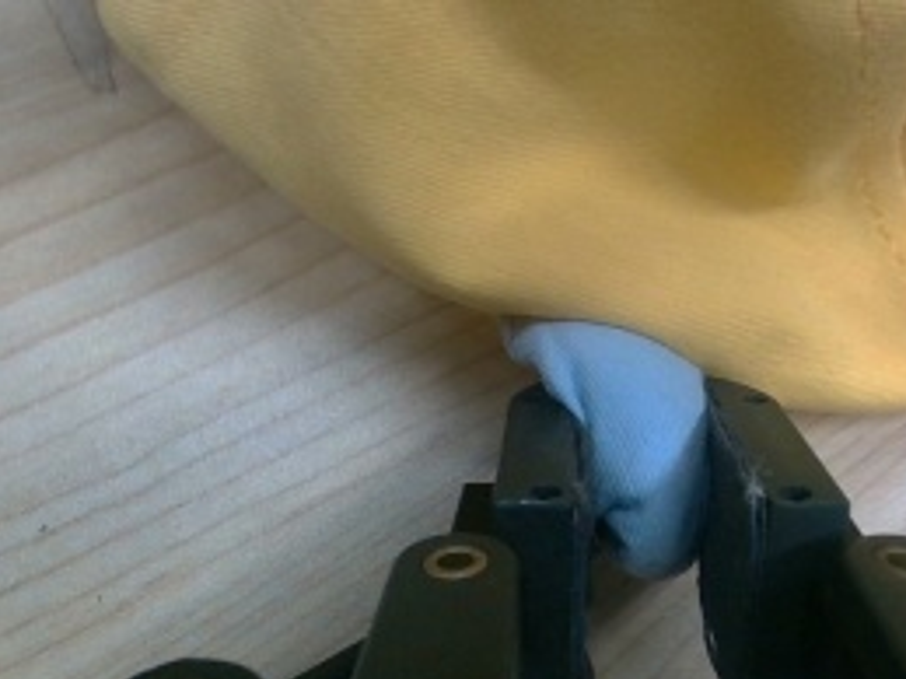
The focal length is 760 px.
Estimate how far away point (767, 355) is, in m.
0.094
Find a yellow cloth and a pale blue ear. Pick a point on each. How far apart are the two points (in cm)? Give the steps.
Yellow cloth: pixel (897, 201), depth ≈ 10.4 cm
Pale blue ear: pixel (631, 390), depth ≈ 8.9 cm
Difference across the image ≈ 4.7 cm
Depth difference = 10.4 − 8.9 = 1.5 cm
Distance = √(difference across the image² + depth difference²) = √(4.7² + 1.5²) = 4.9 cm
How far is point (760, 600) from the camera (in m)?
0.077
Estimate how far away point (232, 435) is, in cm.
11.9
